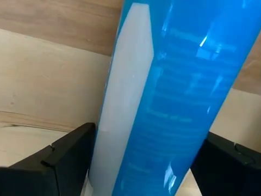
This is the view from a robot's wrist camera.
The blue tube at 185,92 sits 6.3 centimetres from the camera.
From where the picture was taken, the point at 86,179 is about 9.0 centimetres away.
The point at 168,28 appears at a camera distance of 5.7 centimetres.
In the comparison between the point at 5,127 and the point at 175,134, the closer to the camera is the point at 175,134.
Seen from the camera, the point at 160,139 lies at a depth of 6.9 centimetres.
